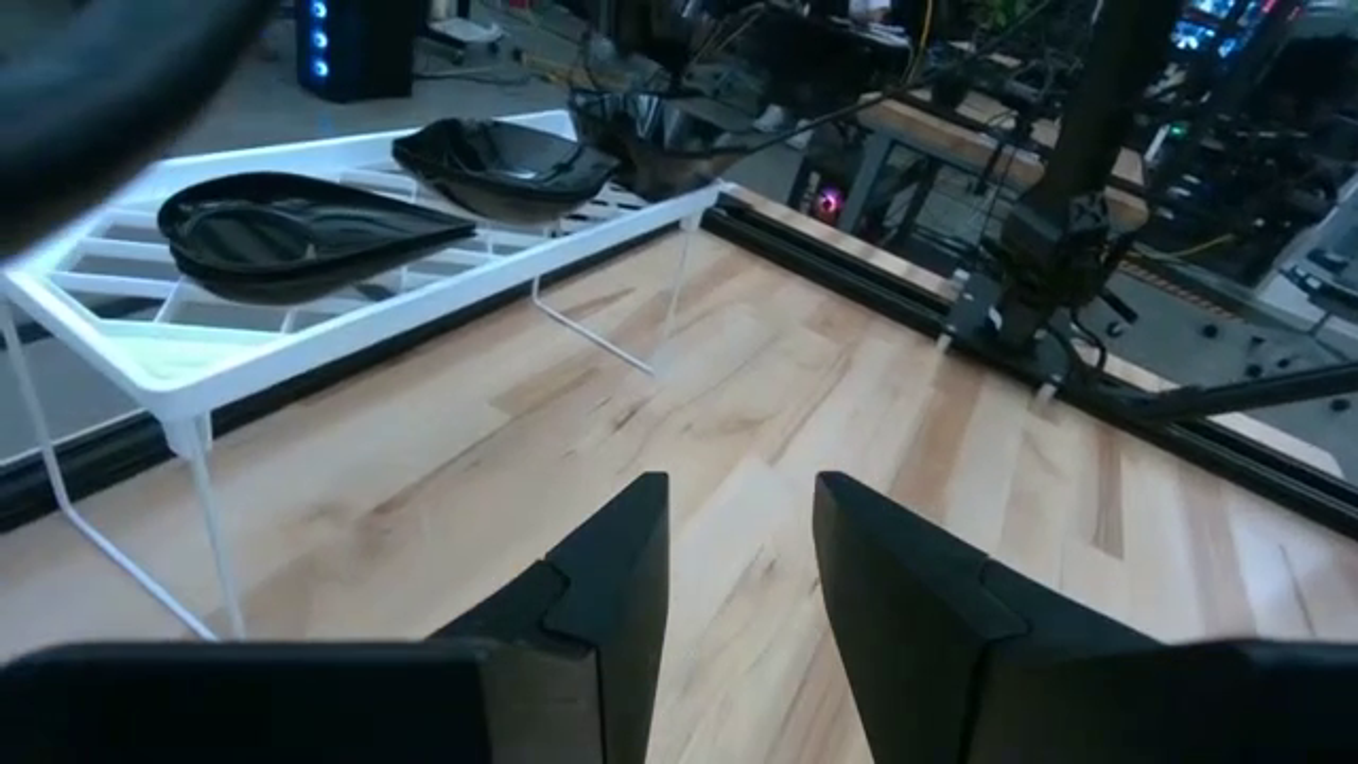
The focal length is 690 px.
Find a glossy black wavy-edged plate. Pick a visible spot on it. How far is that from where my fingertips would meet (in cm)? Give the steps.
Where the fingertips would meet: at (747, 509), depth: about 11.0 cm
Glossy black wavy-edged plate: at (516, 172), depth: about 34.1 cm
Ahead = object depth - fingertip depth = 34.1 - 11.0 = 23.1 cm
Right of the fingertips: about -9.3 cm
Down from the fingertips: about -12.7 cm
Distance = sqrt(ahead^2 + right^2 + down^2) = sqrt(23.1^2 + (-9.3)^2 + (-12.7)^2) = 28.0 cm
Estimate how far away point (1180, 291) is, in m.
3.336
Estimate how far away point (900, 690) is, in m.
0.075
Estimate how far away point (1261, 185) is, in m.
2.542
